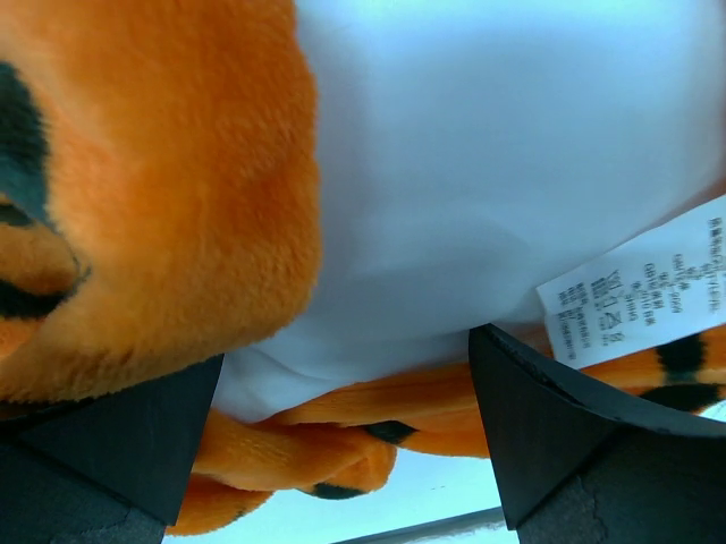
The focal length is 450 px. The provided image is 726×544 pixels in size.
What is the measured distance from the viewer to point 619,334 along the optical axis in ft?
0.40

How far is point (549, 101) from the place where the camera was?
9.8 centimetres

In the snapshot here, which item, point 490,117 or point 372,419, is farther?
point 372,419

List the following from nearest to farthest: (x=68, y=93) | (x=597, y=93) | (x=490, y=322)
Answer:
(x=68, y=93), (x=597, y=93), (x=490, y=322)

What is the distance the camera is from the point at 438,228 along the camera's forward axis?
0.359 ft

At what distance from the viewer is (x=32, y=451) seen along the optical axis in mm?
64

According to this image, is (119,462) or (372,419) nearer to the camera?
(119,462)

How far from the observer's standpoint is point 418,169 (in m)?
0.10

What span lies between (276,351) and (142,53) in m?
0.08

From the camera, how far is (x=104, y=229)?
0.07 metres

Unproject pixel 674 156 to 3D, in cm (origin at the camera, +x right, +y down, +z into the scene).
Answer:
(7.7, -2.9, 10.7)

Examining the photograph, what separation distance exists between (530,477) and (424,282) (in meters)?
0.05

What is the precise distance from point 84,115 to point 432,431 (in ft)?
0.44

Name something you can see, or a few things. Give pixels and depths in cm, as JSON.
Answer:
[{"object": "pillow", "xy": [488, 169], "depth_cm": 10.4}, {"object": "pillowcase", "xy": [454, 193], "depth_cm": 10.6}]

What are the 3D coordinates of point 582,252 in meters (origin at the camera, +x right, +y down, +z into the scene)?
(0.059, -0.006, 0.118)

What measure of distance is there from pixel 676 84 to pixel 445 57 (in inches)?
2.19

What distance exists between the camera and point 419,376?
13.5cm

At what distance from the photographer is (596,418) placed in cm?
6.9
